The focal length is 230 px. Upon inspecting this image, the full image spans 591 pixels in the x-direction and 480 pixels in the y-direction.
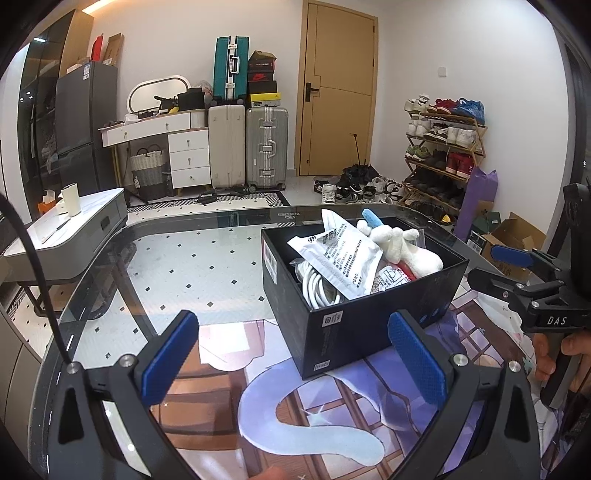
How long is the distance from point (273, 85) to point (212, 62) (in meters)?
0.712

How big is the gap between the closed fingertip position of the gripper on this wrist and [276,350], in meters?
0.074

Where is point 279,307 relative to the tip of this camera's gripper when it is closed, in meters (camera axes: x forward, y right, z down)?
(0.058, -0.012, 0.019)

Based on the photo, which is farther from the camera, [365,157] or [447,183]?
[365,157]

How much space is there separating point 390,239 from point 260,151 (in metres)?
1.742

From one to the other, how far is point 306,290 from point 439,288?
0.123 m

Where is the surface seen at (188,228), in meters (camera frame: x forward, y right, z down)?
(0.413, -0.209, -0.033)

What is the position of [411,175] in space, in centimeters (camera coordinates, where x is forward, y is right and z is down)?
(174.5, 104.0, -61.8)

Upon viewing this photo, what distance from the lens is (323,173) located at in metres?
2.474

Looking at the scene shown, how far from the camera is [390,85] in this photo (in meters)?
1.840

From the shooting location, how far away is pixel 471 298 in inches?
9.11

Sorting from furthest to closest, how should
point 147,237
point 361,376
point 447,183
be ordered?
point 447,183 > point 147,237 > point 361,376

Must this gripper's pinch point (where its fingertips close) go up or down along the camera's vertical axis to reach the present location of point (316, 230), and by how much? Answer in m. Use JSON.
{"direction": "up", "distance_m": 0.050}

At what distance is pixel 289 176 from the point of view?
238.7 centimetres

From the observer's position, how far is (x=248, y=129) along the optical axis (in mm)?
1625

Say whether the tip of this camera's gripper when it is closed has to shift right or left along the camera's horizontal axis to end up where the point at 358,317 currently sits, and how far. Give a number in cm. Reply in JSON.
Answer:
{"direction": "right", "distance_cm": 4.2}

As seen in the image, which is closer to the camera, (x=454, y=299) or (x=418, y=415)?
(x=418, y=415)

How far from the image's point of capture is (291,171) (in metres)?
2.389

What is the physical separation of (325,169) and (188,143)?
4.936 ft

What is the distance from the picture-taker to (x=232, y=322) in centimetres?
20.0

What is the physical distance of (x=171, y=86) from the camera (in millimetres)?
1496

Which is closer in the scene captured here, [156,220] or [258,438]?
[258,438]

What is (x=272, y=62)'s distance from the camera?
149.3 cm

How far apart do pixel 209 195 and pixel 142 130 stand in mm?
843

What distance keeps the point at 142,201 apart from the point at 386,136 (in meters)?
2.567

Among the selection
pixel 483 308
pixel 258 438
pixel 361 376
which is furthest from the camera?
pixel 483 308

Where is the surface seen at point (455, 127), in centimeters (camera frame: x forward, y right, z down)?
(109.3, 110.2, -79.7)
